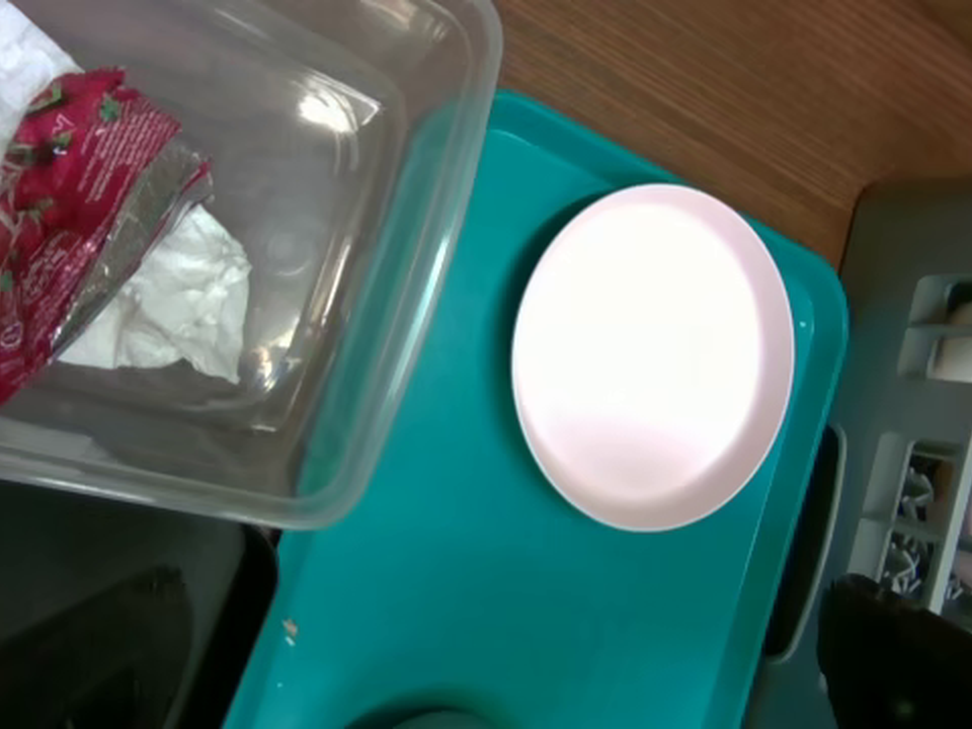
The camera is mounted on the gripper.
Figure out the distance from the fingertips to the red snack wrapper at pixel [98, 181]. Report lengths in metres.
0.200 metres
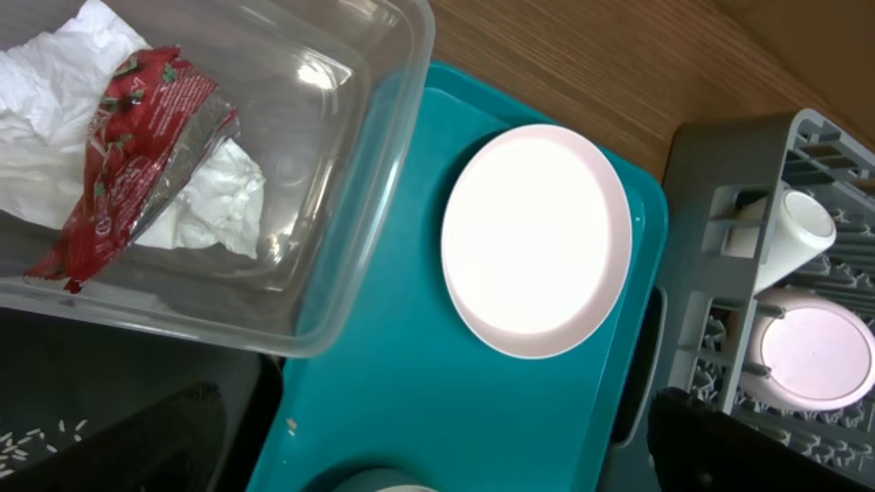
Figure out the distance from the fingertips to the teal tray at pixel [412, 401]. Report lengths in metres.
0.262 metres
